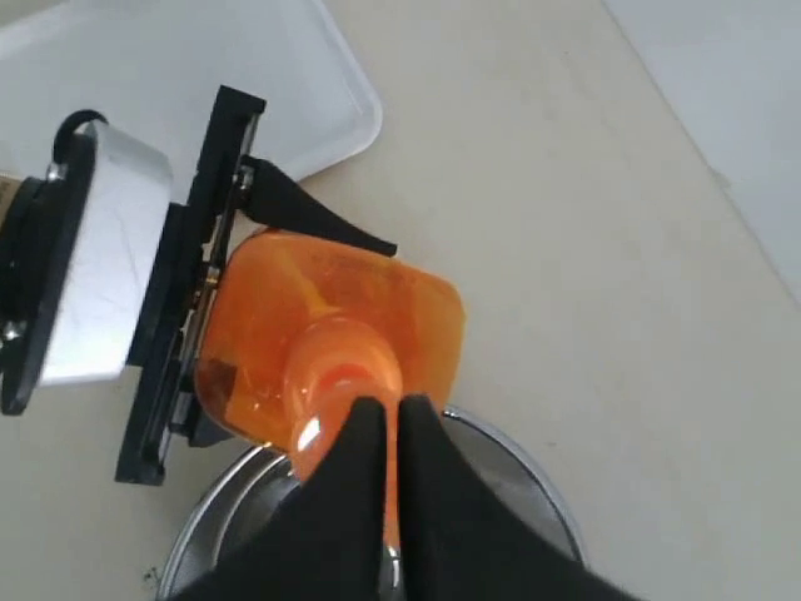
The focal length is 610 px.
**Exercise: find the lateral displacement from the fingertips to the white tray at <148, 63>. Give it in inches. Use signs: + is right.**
-6.3

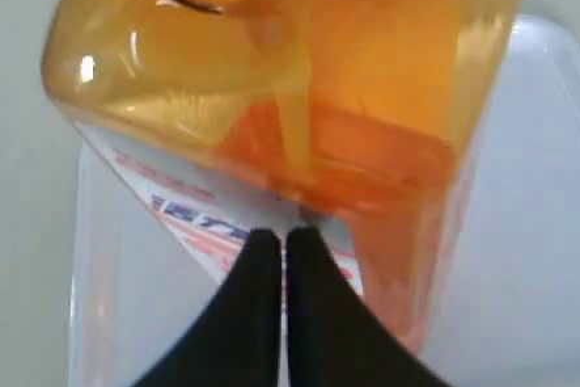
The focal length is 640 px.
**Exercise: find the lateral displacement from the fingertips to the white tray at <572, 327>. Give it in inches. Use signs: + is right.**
4.1

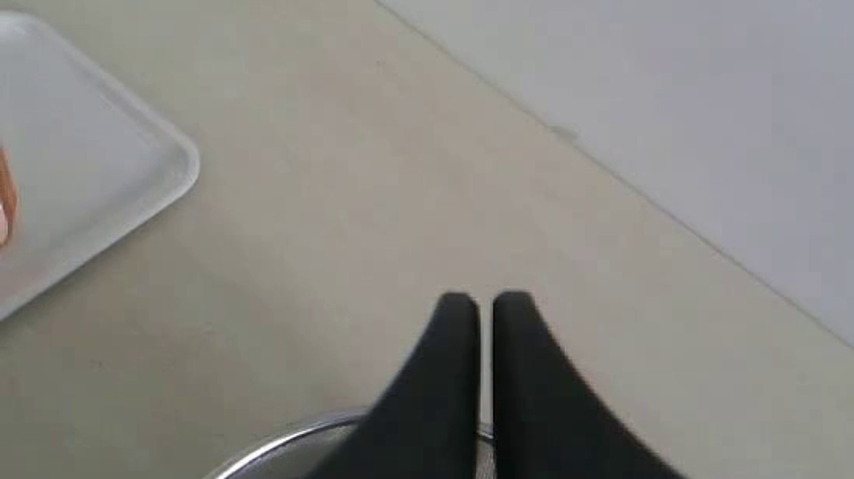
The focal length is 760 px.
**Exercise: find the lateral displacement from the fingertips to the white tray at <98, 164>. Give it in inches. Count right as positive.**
-8.1

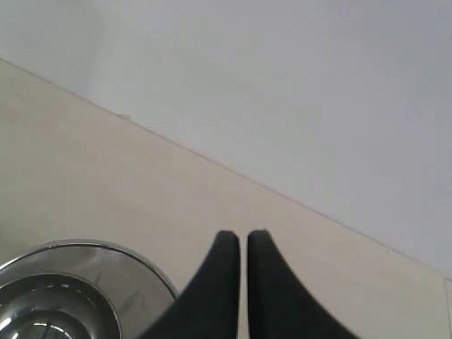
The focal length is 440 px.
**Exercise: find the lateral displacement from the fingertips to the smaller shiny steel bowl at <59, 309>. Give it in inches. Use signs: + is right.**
-6.7

